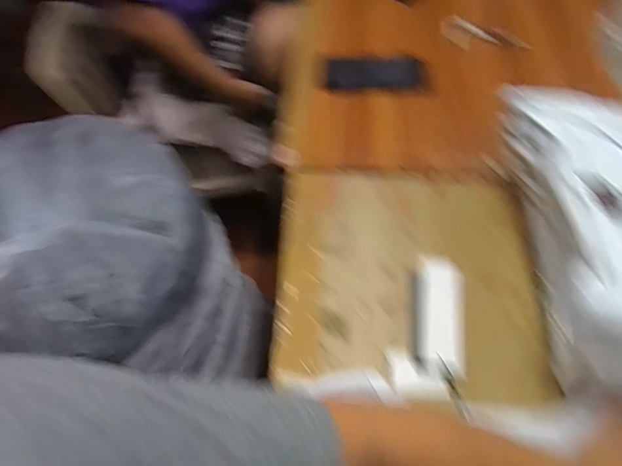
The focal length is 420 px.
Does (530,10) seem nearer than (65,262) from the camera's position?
No

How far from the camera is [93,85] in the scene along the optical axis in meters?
1.08

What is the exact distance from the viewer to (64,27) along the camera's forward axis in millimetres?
973

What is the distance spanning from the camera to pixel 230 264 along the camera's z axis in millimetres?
832

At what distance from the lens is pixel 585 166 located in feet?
1.33

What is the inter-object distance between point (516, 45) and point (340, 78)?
314mm

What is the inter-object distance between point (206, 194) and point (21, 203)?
51.1 cm

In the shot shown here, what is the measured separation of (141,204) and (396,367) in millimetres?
433

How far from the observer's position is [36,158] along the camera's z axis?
0.73 m

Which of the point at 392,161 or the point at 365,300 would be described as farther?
the point at 392,161

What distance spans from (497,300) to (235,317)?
551 mm

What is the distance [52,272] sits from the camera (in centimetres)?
52.0

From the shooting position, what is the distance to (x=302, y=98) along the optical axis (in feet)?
2.18

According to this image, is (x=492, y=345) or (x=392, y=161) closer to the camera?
(x=492, y=345)

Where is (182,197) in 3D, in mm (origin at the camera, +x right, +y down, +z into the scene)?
(-195, -53, 639)

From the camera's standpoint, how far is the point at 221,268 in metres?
0.80

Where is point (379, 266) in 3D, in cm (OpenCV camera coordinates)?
(7.9, 3.9, 48.3)

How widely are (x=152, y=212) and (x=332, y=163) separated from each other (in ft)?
0.91

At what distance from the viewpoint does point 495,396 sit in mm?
401

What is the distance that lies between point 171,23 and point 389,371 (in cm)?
74.6

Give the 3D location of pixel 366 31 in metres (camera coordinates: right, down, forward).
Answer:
(0.108, -0.390, 0.808)

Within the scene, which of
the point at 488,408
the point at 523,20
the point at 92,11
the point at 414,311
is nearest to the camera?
the point at 488,408

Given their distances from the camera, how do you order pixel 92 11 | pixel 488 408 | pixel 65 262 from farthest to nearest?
1. pixel 92 11
2. pixel 65 262
3. pixel 488 408
